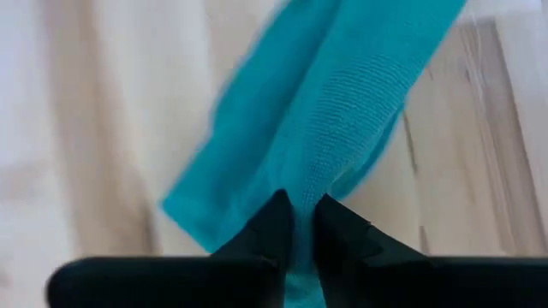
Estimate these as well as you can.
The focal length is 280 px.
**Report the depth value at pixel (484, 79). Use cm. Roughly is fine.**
15cm

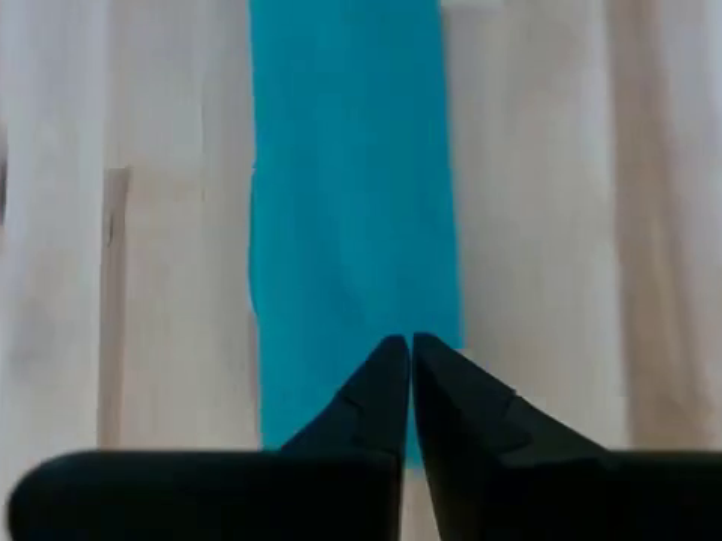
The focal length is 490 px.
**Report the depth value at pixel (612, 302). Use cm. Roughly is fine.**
20cm

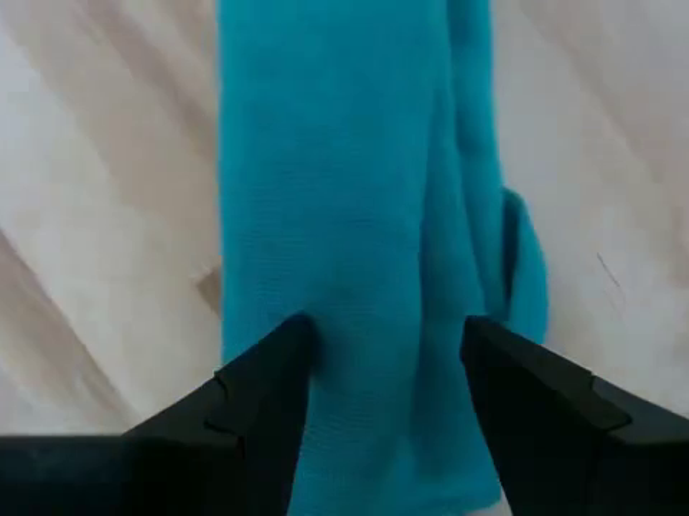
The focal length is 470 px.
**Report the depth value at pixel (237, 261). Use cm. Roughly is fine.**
12cm

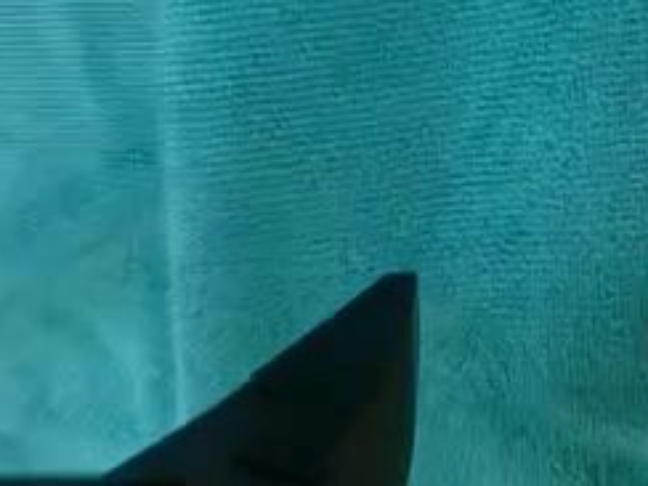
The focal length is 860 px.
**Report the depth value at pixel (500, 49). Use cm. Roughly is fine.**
12cm

